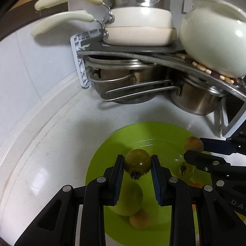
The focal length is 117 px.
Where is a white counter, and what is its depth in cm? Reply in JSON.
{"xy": [43, 151], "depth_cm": 18.9}
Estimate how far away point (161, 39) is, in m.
0.167
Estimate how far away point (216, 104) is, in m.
0.245
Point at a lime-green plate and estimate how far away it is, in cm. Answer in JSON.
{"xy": [119, 143], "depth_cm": 19.6}
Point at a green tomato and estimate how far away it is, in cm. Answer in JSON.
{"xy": [137, 162], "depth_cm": 10.3}
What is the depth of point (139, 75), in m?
0.208
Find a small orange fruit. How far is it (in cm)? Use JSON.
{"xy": [139, 220], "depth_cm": 11.4}
